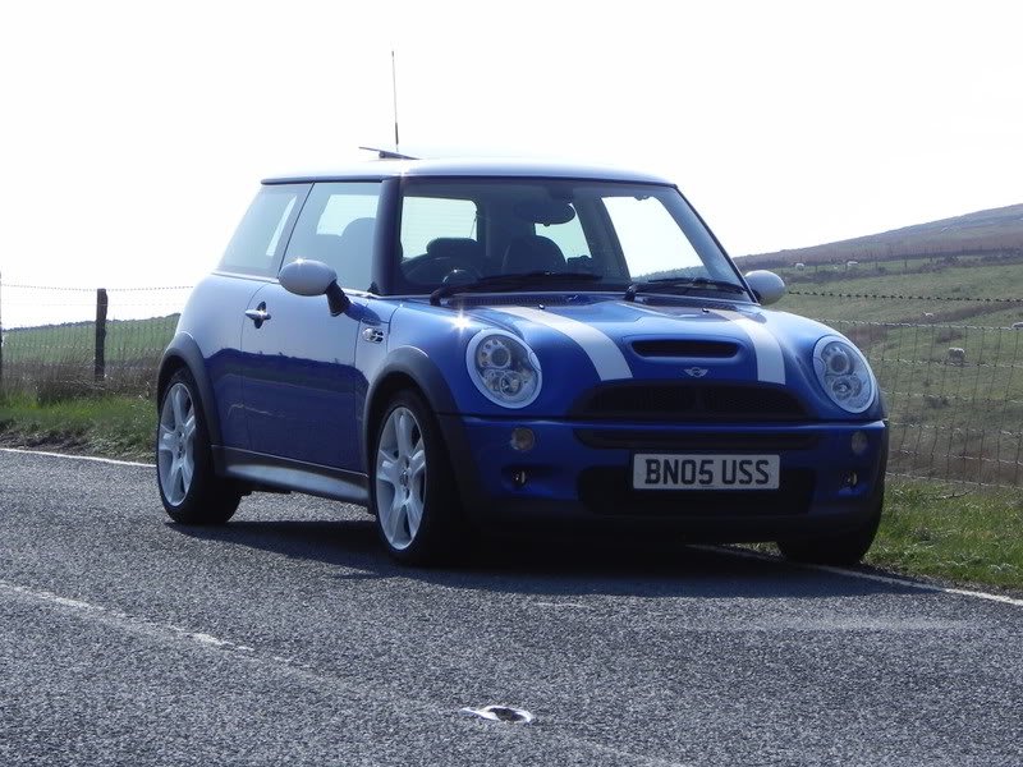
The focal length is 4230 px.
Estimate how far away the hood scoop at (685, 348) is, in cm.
1394.2
